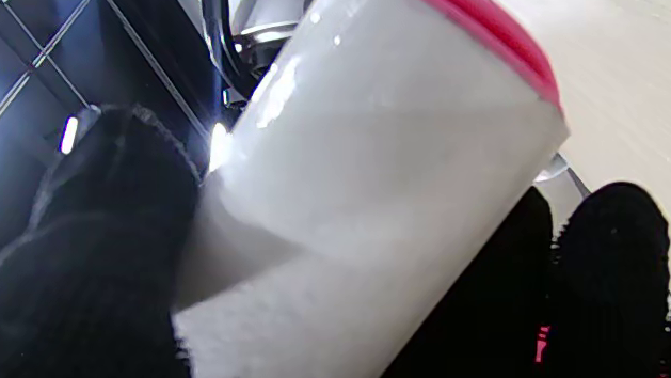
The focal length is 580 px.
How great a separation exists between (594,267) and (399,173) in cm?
3.9

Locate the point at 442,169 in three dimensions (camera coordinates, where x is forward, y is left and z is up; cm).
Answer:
(8.6, -1.6, 0.3)

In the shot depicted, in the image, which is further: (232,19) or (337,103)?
(232,19)

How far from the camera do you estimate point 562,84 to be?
63.4cm

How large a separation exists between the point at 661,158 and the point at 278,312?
43.6cm

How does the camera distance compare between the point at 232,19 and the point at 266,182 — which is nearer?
the point at 266,182

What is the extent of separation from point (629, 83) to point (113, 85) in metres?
5.510

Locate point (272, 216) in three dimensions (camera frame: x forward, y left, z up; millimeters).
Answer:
(89, 9, -4)

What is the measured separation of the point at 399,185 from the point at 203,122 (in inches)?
240.77

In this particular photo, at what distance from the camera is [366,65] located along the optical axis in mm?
85

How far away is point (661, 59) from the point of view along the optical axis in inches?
14.78

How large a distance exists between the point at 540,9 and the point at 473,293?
57.2 cm

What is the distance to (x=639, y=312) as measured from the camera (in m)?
0.091

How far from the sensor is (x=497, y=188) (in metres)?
0.088

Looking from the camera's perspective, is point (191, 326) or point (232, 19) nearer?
point (191, 326)

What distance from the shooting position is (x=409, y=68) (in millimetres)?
84

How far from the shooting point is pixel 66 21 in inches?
191.77

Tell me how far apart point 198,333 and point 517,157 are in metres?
0.056

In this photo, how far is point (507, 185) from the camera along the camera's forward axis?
0.088m

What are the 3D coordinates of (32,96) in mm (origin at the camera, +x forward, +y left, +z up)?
(4292, 2032, 601)

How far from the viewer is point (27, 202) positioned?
4.056 m
